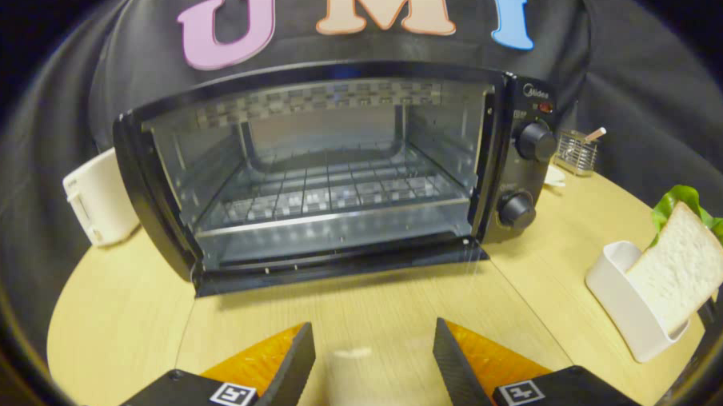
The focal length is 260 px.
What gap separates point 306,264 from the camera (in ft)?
0.652

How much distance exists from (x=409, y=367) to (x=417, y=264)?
0.100 metres

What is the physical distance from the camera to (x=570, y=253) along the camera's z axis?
0.221 m

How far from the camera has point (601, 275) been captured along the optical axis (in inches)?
6.18

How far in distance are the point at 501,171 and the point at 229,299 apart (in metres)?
0.259

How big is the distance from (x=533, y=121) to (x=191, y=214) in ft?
0.879

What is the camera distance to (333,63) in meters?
0.127

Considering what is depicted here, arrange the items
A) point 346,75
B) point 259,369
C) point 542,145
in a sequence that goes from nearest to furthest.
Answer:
point 259,369
point 346,75
point 542,145

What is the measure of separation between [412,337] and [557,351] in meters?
0.114

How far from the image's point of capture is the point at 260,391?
0.217ft

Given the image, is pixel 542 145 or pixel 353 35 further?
pixel 353 35

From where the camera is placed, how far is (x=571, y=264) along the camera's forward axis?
0.206 m

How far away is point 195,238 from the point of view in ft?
0.545

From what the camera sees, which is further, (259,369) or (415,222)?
(415,222)

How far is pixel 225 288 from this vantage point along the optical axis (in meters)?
0.178

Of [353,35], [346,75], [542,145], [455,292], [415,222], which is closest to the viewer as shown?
[346,75]

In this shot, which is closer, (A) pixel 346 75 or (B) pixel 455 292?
(A) pixel 346 75

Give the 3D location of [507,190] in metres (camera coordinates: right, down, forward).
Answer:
(0.125, -0.015, 0.201)

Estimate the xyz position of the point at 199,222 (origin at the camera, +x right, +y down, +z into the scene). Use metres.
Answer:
(-0.126, 0.014, 0.175)

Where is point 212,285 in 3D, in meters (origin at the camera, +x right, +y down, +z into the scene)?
(-0.122, 0.072, 0.177)

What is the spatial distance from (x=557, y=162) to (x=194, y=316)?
0.736 metres

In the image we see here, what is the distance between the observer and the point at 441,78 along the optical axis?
5.48 inches

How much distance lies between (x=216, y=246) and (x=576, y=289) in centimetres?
32.4
